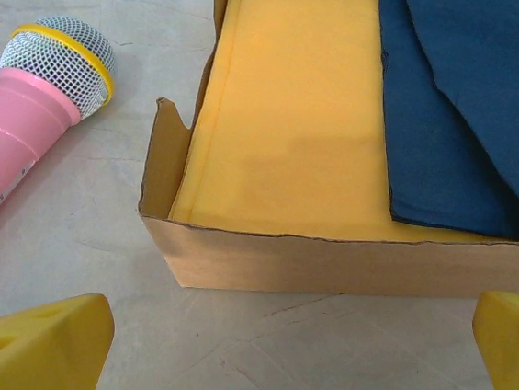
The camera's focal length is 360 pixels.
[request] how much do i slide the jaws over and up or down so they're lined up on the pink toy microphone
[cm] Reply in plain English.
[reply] Getting the TCP in line with the pink toy microphone takes 11.1 centimeters to the left and 4.7 centimeters up.
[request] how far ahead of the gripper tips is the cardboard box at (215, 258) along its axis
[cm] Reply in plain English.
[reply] Moving straight along its axis, the tool tip reaches the level of the cardboard box after 2.7 centimeters.
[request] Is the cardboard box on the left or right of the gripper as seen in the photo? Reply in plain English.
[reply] The side of the gripper that the cardboard box is on is the left.
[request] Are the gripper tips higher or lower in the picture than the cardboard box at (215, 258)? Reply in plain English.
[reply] The gripper tips are lower in the picture.
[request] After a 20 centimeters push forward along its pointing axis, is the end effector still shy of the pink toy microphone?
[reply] Nope.
